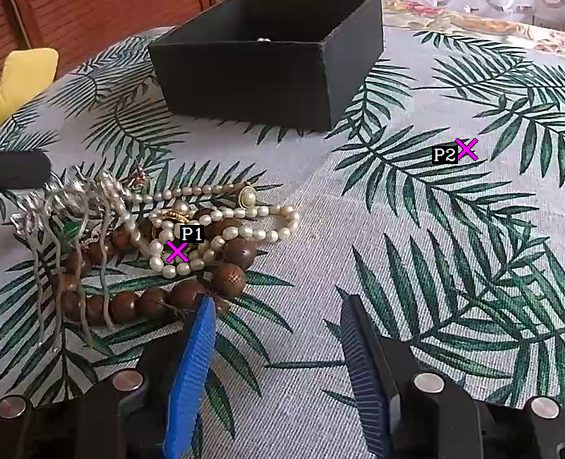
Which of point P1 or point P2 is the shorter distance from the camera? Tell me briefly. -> Closer: point P1
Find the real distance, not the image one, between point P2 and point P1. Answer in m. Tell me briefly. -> It's about 0.158 m.
